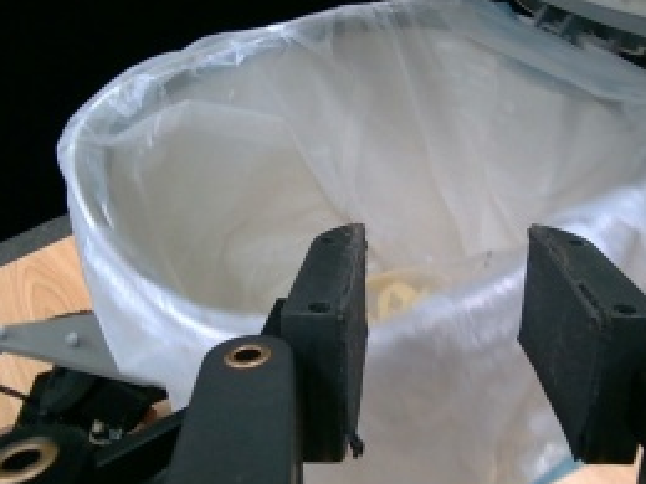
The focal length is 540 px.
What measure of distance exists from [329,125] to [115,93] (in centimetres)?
10.6

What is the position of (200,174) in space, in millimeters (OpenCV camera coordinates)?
(-55, -31, 258)

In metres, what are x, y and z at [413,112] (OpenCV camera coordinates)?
(0.051, -0.071, 0.296)

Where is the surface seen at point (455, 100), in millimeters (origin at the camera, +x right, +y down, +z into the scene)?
(73, -77, 289)

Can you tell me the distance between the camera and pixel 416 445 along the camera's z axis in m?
0.133

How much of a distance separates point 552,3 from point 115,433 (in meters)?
0.295

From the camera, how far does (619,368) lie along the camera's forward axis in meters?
0.069

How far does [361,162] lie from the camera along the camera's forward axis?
0.311m

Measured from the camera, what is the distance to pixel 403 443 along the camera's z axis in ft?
0.432

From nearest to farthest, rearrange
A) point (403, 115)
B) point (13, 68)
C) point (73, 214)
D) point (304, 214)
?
point (73, 214) < point (403, 115) < point (304, 214) < point (13, 68)

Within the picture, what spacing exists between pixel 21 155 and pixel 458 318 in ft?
4.308

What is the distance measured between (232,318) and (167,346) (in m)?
0.019

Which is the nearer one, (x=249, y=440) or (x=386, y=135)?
(x=249, y=440)

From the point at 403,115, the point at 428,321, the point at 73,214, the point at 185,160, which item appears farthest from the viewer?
the point at 403,115

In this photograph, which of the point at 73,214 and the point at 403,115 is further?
the point at 403,115

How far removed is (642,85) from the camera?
18.5 centimetres

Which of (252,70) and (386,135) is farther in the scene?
(386,135)

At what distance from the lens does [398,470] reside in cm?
13.7

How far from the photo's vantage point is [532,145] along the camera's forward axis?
0.823ft

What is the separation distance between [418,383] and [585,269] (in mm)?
54

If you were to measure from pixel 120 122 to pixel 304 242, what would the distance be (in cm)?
13.7

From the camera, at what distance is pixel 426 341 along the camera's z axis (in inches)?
4.77

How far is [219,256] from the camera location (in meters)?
0.297
